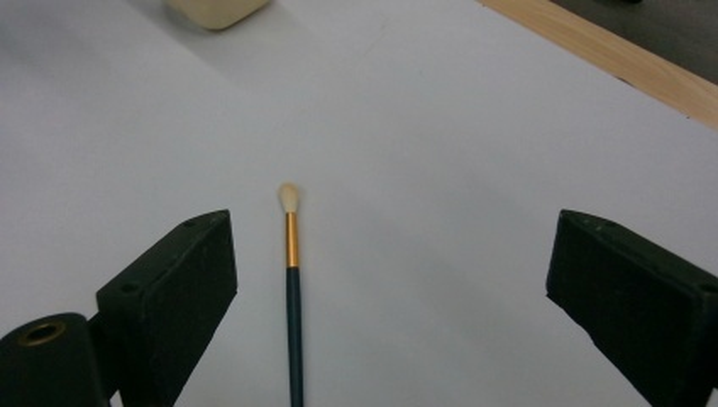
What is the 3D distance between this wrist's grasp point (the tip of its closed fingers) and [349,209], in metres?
0.125

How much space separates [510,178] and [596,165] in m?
0.071

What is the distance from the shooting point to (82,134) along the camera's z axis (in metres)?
0.248

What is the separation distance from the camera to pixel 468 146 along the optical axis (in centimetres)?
26.9

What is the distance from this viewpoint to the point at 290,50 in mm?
303

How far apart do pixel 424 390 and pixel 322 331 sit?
0.200 feet

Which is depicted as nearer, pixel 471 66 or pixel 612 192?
pixel 612 192

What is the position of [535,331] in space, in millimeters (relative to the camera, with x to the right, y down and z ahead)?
(102, 73, 209)

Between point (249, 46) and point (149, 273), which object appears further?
point (249, 46)

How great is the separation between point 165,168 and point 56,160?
2.75 inches

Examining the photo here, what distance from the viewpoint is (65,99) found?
0.859 ft

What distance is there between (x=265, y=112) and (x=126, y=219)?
0.379 feet

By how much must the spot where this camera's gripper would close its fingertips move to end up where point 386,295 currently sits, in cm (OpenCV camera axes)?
(0.8, 4.5, 10.0)

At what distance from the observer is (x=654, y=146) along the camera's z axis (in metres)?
0.283

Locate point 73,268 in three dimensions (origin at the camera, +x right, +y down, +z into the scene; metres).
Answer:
(-0.159, 0.036, 0.204)

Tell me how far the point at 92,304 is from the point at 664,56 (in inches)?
67.71

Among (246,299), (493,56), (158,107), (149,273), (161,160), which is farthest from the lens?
(493,56)

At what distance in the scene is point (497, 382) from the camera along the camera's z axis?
194 millimetres

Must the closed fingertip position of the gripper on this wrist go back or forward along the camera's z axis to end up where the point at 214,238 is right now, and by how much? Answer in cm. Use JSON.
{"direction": "back", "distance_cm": 2.8}

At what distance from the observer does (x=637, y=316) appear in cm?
7.1

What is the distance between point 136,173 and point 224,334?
12.2 centimetres

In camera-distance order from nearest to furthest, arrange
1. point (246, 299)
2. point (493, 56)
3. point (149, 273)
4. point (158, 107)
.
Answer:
point (149, 273), point (246, 299), point (158, 107), point (493, 56)

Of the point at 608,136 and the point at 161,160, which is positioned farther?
the point at 608,136

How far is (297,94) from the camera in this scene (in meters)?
0.281

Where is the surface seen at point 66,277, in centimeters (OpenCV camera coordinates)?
(-16.1, 4.0, 20.2)

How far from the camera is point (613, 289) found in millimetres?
76

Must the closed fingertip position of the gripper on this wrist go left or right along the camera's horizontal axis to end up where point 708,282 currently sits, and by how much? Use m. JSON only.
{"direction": "right", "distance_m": 0.052}
